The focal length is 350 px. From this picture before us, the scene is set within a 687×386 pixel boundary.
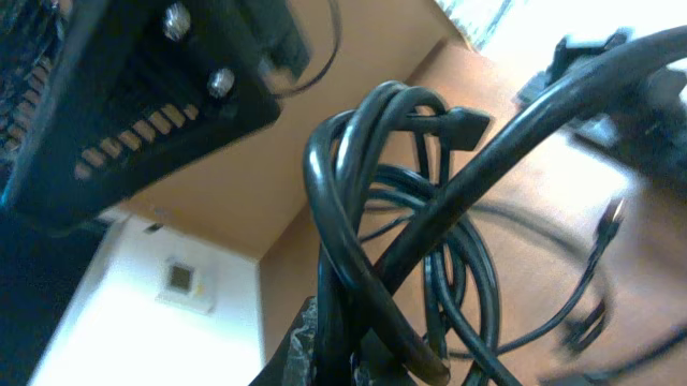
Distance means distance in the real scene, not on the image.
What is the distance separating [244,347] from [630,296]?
2.388 ft

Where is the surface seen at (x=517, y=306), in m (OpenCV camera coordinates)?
(0.210, 0.136, 0.419)

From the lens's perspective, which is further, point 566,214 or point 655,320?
point 566,214

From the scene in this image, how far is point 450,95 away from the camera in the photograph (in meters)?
0.703

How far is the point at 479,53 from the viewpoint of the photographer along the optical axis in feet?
2.276

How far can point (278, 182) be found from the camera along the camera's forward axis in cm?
94.6

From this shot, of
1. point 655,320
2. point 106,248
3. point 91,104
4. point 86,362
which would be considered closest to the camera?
point 91,104

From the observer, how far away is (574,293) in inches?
14.83

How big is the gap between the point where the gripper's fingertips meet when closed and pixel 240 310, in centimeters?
85.8

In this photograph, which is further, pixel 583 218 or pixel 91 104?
pixel 583 218

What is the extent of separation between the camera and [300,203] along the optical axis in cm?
99.5

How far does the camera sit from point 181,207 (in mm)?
927

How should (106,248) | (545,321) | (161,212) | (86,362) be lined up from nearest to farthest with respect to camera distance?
(545,321)
(86,362)
(106,248)
(161,212)

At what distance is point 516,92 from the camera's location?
1.866 feet

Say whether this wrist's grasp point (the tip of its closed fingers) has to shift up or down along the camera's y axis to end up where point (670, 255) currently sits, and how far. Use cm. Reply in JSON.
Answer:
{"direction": "down", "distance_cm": 2.6}

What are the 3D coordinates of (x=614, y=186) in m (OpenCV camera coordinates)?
(0.311, -0.009, 0.397)

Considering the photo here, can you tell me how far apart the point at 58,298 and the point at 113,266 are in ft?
0.342

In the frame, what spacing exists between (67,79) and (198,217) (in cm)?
93.2

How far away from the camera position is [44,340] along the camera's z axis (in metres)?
0.589

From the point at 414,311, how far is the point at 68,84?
1.728ft

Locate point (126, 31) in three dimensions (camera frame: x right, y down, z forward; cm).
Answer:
(-5.6, -4.2, 8.9)

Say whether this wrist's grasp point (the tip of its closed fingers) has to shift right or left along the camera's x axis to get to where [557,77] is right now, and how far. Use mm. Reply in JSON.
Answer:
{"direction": "right", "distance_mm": 210}

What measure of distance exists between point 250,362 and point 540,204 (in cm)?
67.2

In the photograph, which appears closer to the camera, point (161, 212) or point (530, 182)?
point (530, 182)

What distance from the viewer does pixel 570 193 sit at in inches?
16.99

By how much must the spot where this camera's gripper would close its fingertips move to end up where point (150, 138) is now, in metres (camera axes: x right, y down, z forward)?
(-0.059, -0.051, 0.013)

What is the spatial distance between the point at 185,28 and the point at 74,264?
33.12 inches
